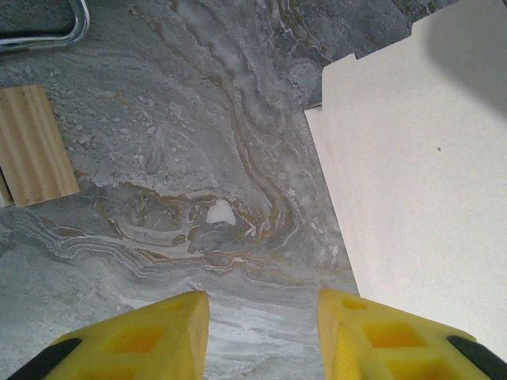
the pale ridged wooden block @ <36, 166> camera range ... 0.16 m
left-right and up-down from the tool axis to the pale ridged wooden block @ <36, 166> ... 0.12 m to the left / 0.01 m up
